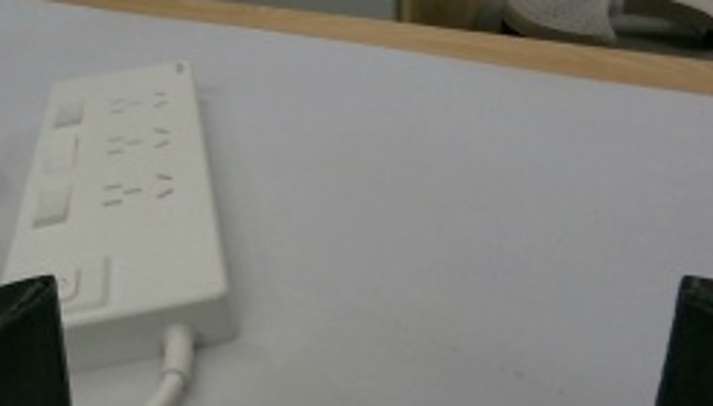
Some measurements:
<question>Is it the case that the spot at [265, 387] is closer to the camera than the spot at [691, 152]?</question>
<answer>yes</answer>
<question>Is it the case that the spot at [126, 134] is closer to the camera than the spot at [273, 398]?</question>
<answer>no</answer>
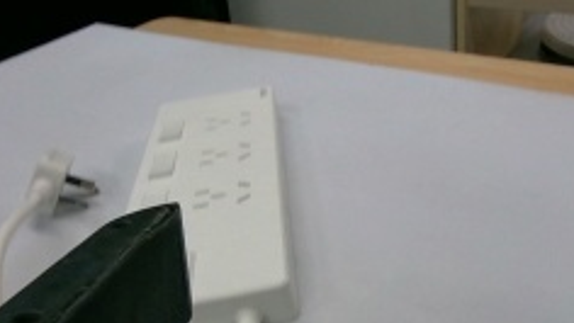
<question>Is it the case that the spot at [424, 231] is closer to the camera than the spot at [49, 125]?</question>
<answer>yes</answer>
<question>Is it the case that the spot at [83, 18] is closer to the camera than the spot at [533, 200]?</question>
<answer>no</answer>
